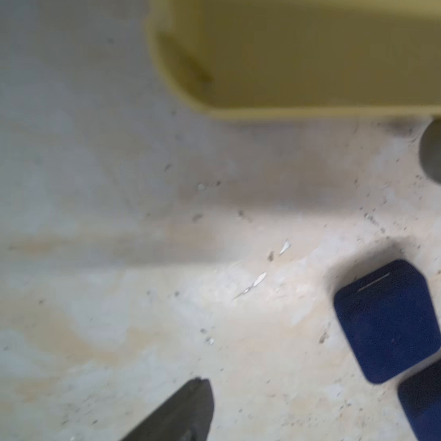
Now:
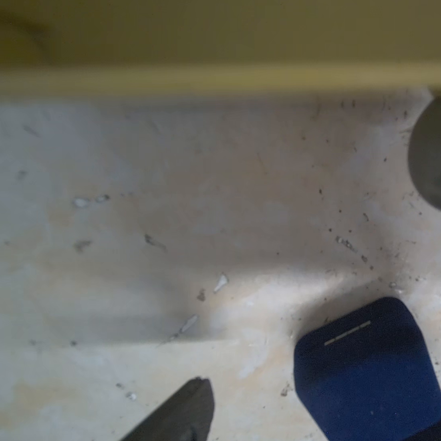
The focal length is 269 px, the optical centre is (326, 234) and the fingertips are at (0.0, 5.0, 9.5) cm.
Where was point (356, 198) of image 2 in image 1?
[379, 186]
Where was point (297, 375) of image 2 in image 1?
[338, 313]
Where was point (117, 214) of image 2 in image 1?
[223, 195]
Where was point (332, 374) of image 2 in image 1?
[365, 308]
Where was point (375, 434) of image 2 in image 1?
[394, 360]
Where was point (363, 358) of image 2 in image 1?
[386, 296]
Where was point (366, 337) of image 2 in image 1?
[388, 283]
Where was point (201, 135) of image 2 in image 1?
[283, 142]
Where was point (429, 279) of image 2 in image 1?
[427, 247]
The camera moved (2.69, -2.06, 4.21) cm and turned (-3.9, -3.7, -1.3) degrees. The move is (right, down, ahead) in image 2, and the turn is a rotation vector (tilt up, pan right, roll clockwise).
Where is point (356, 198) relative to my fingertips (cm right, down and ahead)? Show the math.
In image 1: (379, 186)
Lens distortion: small
Without the rotation = (379, 186) rotated by (3.9, 3.7, 1.3) degrees = (400, 167)
Shift in x = 400 − 356 = 44 px
Pixels from centre = 400 − 326 = 74 px
Depth = (focal length × move right − pixels from centre × move ahead) / shift = (269 × 2.69 − 74 × 4.21) / 44 = (723.61 − 311.54) / 44 = 412.07 / 44 = 9.4 cm
Right of the camera = (x − centre x) × depth / focal length = (356 − 326) × 9.4 / 269 = 1.0 cm
Down from the camera = (y − centre y) × depth / focal length = (198 − 234) × 9.4 / 269 = -1.3 cm
From the fingertips = (right, down, depth) − fingertips = (1.0, -1.3, 9.4) − (0.0, 5.0, 9.5) = (1.0, -6.3, -0.1) cm
Between the fingers? no
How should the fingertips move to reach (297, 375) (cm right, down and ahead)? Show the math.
In image 1: (338, 313)
Lens distortion: small
Without the rotation = (338, 313) rotated by (3.9, 3.7, 1.3) degrees = (354, 294)
Shift in y = 294 − 375 = -81 px
Pixels from centre = 294 − 234 = 60 px
Depth = (focal length × move down − pixels from centre × move ahead) / shift = (269 × (-2.06) − 60 × 4.21) / (-81) = (-554.14 − 252.6) / (-81) = -806.74 / (-81) = 10.0 cm
Right of the camera ≈ -1.1 cm
Down from the camera ≈ 4.9 cm
From the fingertips = (right, down, depth) − fingertips = (-1.1, 4.9, 10.0) − (0.0, 5.0, 9.5) = (-1.1, -0.1, 0.5) cm
Between the fingers? yes
